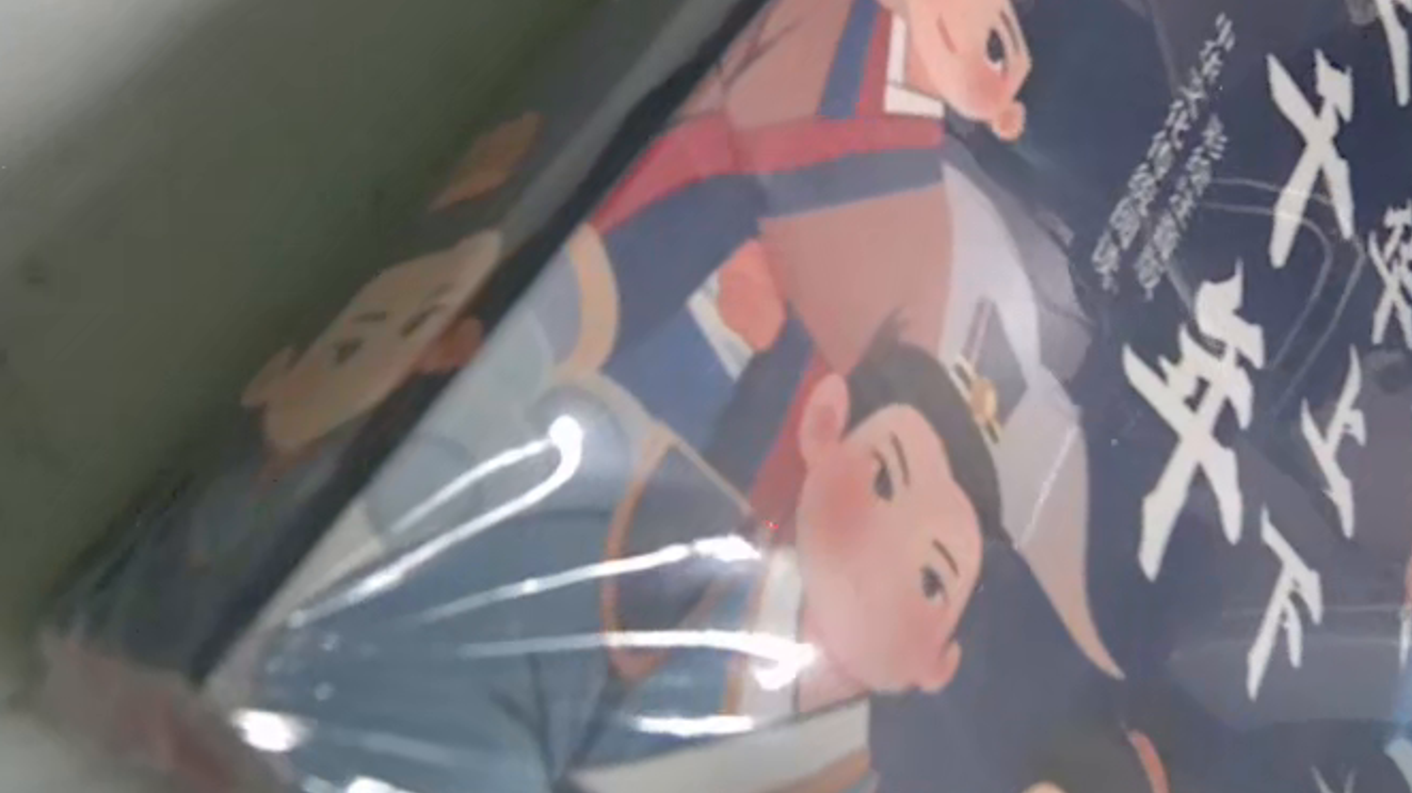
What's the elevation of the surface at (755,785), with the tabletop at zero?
Its height is 1.3in.
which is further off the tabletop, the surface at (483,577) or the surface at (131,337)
The surface at (483,577) is higher.
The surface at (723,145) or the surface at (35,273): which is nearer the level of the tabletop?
The surface at (35,273) is lower.
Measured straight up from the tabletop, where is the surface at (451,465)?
Its height is 1.2in.
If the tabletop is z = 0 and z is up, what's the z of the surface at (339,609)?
It's 1.2in up.
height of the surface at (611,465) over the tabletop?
It's 1.3in up.
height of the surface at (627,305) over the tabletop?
It's 1.3in up.
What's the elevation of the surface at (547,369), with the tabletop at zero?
It's 1.2in up.
